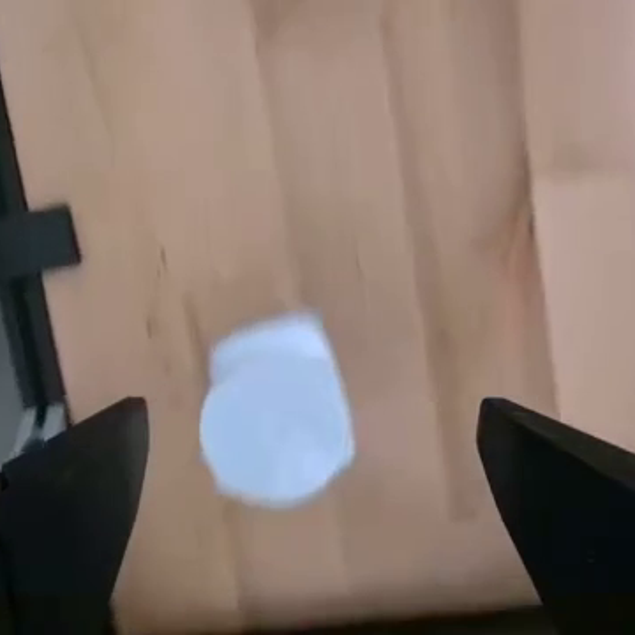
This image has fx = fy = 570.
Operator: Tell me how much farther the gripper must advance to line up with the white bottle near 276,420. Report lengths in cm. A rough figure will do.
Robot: 3
